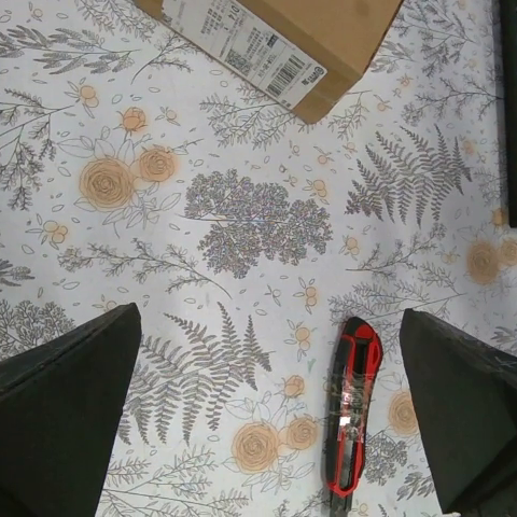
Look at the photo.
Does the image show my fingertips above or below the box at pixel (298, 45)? Below.
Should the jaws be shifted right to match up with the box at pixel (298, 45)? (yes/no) Yes.
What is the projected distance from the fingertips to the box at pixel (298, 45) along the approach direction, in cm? 24.4 cm.
